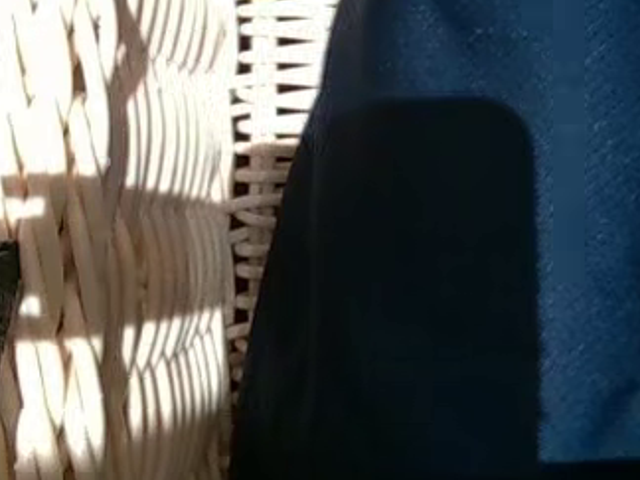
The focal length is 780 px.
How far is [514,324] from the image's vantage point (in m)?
0.15

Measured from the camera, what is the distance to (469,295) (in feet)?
0.50

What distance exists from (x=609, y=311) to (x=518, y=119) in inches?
1.57

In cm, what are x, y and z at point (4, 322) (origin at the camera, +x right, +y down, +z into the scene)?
(-4.3, 1.1, 10.5)

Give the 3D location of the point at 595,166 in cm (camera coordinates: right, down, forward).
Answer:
(5.2, -1.4, 15.2)

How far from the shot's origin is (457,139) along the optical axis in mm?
153

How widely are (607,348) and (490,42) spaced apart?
6.3cm

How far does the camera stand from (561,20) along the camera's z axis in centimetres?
15.3

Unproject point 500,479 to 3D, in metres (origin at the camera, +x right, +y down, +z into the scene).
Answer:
(0.033, 0.044, 0.148)

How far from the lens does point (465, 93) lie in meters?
0.15

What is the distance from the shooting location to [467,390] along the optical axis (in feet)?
0.49

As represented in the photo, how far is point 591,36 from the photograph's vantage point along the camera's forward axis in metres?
0.15

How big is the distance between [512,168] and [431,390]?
0.04 m

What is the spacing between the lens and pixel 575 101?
0.15m

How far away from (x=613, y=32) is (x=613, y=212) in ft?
0.12

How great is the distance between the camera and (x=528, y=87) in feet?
0.50
